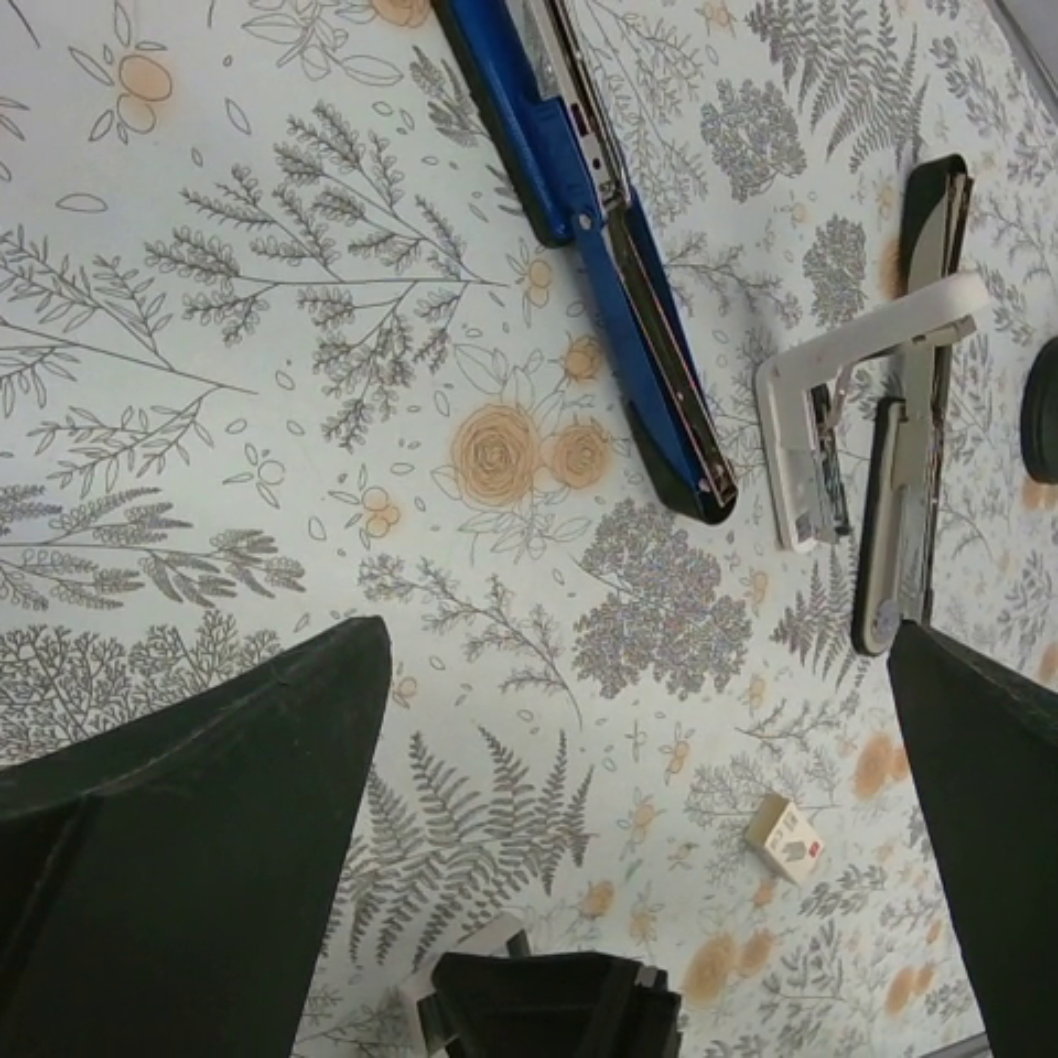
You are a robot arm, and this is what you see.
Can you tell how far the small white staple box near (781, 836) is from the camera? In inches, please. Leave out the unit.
19.0
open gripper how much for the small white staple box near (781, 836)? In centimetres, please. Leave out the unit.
3.4
